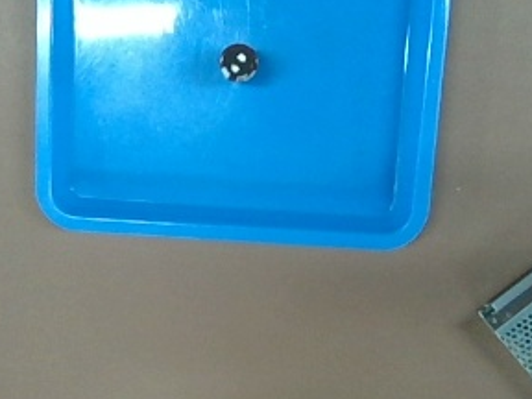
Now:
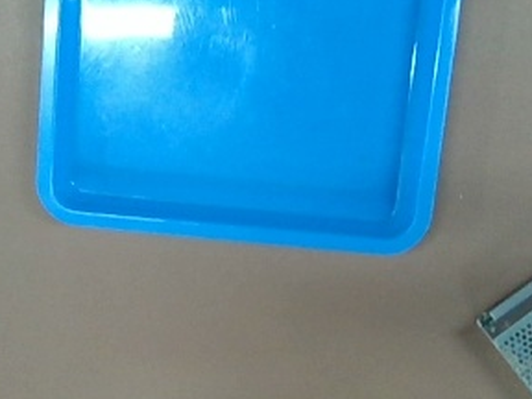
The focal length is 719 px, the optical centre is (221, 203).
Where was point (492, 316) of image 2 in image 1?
[493, 308]
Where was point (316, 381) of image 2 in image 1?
[320, 377]
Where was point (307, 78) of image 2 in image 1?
[300, 76]
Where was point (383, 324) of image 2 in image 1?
[385, 318]
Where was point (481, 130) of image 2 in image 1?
[476, 122]
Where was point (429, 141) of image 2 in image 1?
[424, 135]
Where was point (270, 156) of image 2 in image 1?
[266, 155]
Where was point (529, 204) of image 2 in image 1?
[527, 194]
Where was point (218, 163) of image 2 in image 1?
[215, 164]
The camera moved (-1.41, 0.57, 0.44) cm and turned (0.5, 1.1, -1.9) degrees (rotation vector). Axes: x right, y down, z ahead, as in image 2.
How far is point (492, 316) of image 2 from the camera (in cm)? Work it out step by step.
Same point in image 1: (493, 308)
Lens distortion: small
Without the rotation = (493, 308) rotated by (-0.5, -1.1, 1.9) degrees = (474, 322)
Shift in x = 474 - 492 = -18 px
Pixels from centre = 474 - 221 = 253 px
Depth = (focal length * move right - pixels from centre * move ahead) / shift = (719 * (-1.41) - 253 * 0.44) / (-18) = (-1013.79 - 111.32) / (-18) = -1125.11 / (-18) = 62.5 cm
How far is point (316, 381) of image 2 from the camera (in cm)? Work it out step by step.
Same point in image 1: (320, 377)
Lens distortion: small
Without the rotation = (320, 377) rotated by (-0.5, -1.1, 1.9) degrees = (300, 386)
Shift in x = 300 - 316 = -16 px
Pixels from centre = 300 - 221 = 79 px
Depth = (focal length * move right - pixels from centre * move ahead) / shift = (719 * (-1.41) - 79 * 0.44) / (-16) = (-1013.79 - 34.76) / (-16) = -1048.55 / (-16) = 65.5 cm
